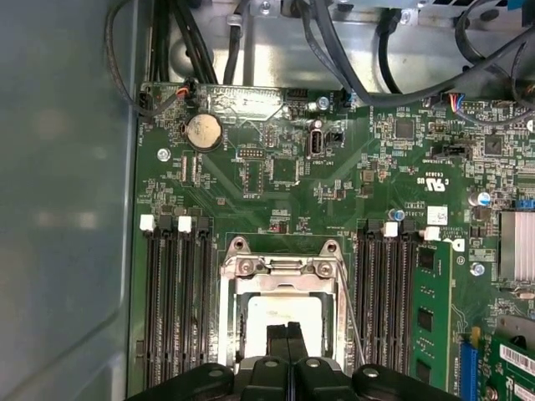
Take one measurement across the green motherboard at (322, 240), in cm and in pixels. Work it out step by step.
Actual size ≈ 22.7 cm
Opposite edges: (133, 240), (502, 240)
Size in the image = 502 - 133 = 369 px
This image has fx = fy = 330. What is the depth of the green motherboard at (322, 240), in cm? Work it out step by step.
Distance = focal length × actual size / size in the image = 330 × 22.7 / 369 = 20.3 cm
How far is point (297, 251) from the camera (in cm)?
20.0
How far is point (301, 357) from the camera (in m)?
0.12
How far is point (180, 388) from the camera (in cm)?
9.3
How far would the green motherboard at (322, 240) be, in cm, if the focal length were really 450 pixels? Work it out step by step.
Distance = focal length × actual size / size in the image = 450 × 22.7 / 369 = 27.7 cm
